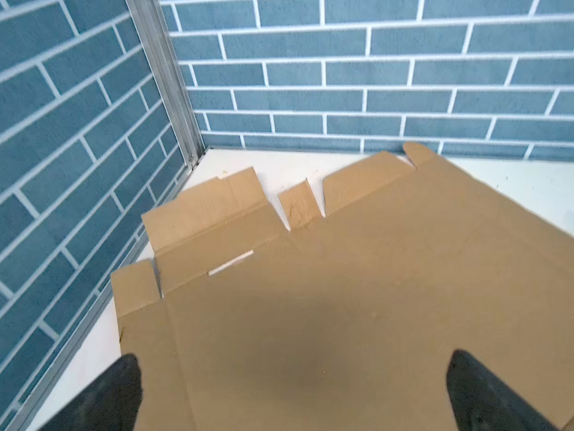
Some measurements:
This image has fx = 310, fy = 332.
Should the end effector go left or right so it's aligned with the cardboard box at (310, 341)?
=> right
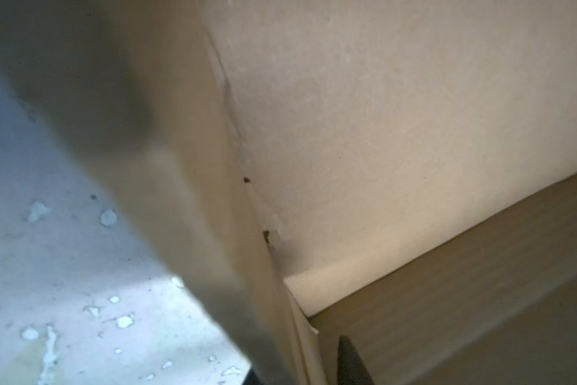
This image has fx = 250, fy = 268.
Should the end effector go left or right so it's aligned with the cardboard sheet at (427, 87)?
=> right
